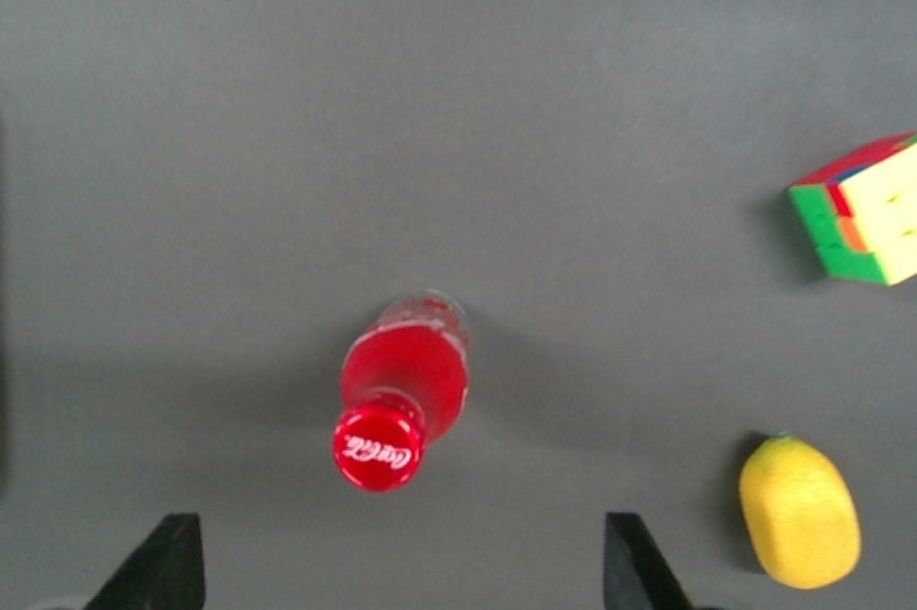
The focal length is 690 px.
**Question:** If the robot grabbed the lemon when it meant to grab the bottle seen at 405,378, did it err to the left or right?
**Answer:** right

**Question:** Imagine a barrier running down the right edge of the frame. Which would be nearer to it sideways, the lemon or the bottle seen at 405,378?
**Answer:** the lemon

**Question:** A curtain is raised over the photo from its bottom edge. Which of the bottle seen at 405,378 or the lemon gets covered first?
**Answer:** the lemon

